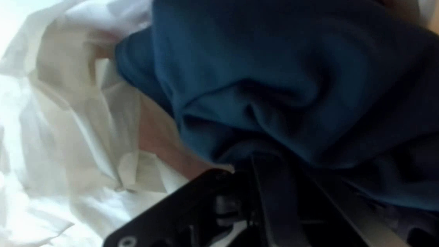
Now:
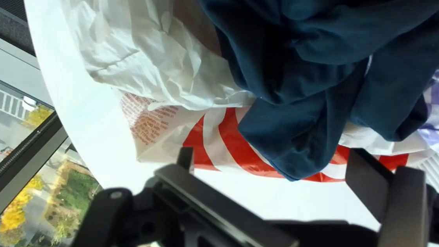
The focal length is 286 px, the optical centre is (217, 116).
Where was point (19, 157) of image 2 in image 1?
out of view
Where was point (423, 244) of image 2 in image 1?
on the gripper
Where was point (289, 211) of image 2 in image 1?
out of view
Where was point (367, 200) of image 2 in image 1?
on the gripper
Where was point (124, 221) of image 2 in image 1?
on the gripper
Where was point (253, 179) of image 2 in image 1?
out of view
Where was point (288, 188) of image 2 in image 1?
out of view
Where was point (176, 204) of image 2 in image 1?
on the gripper
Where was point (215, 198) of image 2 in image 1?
on the gripper
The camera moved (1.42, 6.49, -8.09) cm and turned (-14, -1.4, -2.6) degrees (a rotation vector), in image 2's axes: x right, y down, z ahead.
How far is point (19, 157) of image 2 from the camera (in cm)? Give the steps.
Same point in image 1: out of view, so can't triangulate
Depth by eye ≈ 92.4 cm
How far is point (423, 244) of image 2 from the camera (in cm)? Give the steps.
Same point in image 1: it moves with the camera, so can't triangulate
Depth by eye ≈ 7.6 cm
